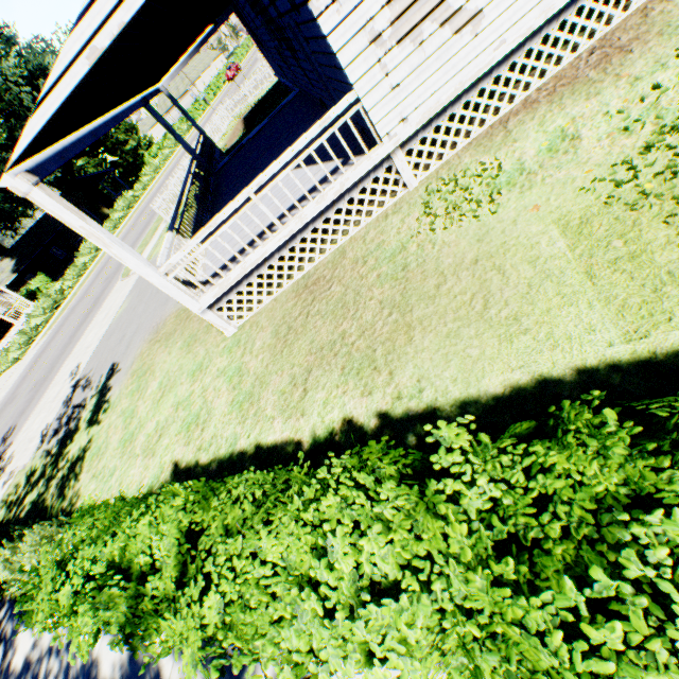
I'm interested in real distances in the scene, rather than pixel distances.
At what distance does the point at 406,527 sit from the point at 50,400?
1728 cm

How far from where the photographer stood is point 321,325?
6.05 m

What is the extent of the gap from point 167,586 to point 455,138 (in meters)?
7.65

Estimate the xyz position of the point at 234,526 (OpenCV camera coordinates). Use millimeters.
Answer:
(-776, 1391, 2521)

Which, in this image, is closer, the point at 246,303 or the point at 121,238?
the point at 246,303

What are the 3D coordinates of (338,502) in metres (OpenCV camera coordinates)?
(0.00, 1.02, 2.13)

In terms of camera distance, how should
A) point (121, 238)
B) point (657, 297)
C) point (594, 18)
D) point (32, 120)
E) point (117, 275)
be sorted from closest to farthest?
1. point (657, 297)
2. point (32, 120)
3. point (594, 18)
4. point (117, 275)
5. point (121, 238)

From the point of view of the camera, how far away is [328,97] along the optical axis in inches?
325

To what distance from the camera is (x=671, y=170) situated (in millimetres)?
3820

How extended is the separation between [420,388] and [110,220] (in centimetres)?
4104

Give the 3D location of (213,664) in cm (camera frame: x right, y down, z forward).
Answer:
(-66, 171, 178)

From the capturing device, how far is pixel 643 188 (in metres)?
3.90

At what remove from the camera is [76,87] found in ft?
15.4

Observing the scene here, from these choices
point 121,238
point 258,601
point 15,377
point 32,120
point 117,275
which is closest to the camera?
point 258,601

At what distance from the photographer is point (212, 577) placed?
7.91ft

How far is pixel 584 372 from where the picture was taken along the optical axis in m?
3.24

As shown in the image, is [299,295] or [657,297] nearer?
[657,297]

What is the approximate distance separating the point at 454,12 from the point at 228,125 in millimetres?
28653

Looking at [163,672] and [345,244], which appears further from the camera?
[345,244]

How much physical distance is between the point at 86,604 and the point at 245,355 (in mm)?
4505

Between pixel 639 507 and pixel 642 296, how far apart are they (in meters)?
1.97

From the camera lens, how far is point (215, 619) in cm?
208

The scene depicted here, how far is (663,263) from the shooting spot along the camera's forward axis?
3.35 meters
